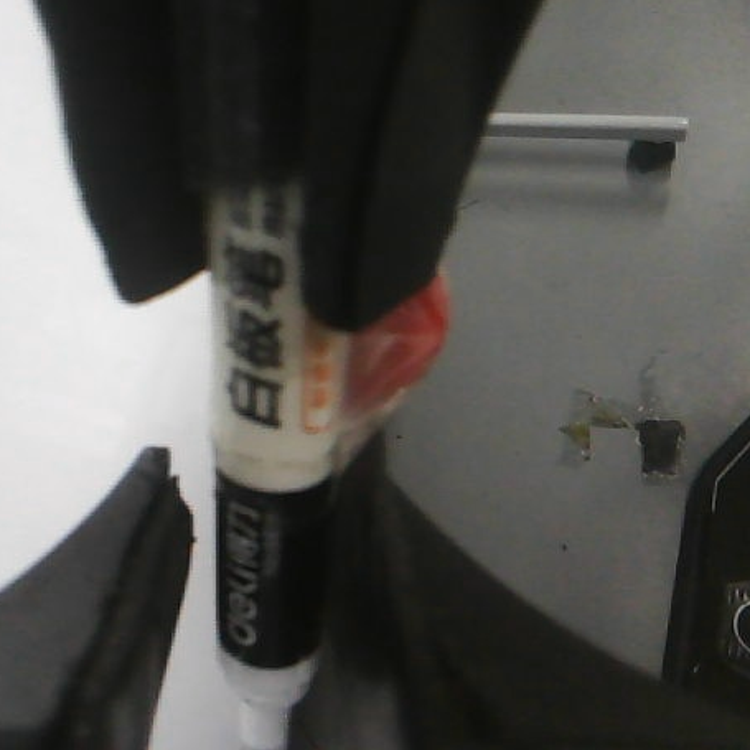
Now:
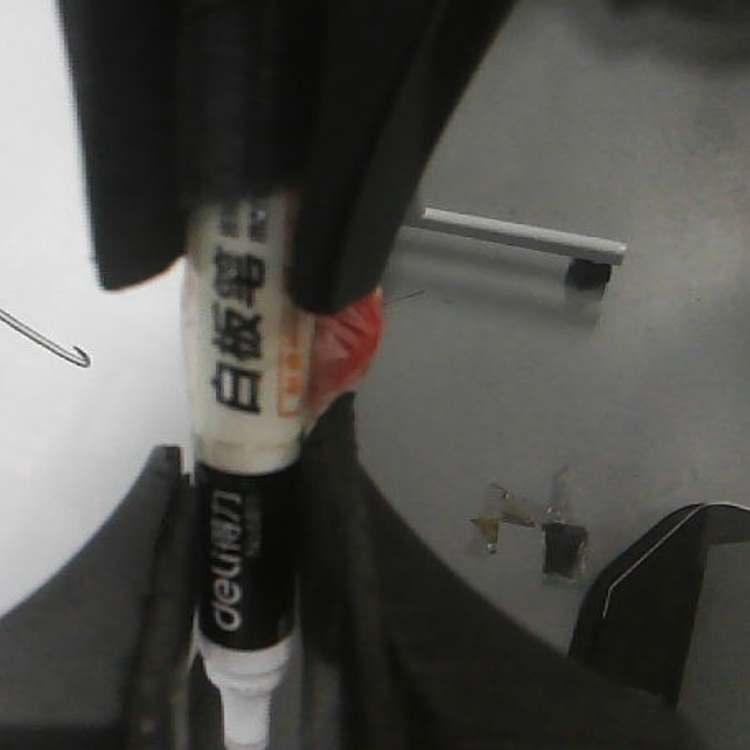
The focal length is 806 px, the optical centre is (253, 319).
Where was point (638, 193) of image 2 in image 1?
[694, 59]
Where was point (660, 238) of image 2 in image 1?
[724, 103]
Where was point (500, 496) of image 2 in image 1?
[587, 401]
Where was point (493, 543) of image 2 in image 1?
[586, 449]
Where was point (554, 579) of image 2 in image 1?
[655, 477]
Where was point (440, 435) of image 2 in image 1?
[516, 349]
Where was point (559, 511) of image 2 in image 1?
[651, 408]
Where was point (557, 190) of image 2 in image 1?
[606, 70]
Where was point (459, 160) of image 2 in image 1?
hidden
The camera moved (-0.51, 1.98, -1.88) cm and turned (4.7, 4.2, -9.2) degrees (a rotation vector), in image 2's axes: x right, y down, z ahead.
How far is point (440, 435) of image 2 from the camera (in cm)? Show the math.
Match in image 1: (516, 349)
Lens distortion: small
Corrected for the turn = (516, 349) rotated by (-4.7, -4.2, 9.2) degrees = (441, 451)
Shift in y = 451 − 435 = 16 px
Pixels from centre = 451 − 319 = 132 px
Depth = (focal length × move down − pixels from centre × move ahead) ÷ shift = (806 × 1.98 − 132 × (-1.88)) ÷ 16 = (1595.88 − (-248.16)) ÷ 16 = 1844.04 ÷ 16 = 115.3 cm
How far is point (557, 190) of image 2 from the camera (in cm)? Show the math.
Match in image 1: (606, 70)
Lens distortion: small
Corrected for the turn = (606, 70) rotated by (-4.7, -4.2, 9.2) degrees = (560, 198)
Shift in y = 198 − 190 = 8 px, too small to triangulate
Depth by eye ≈ 132.8 cm
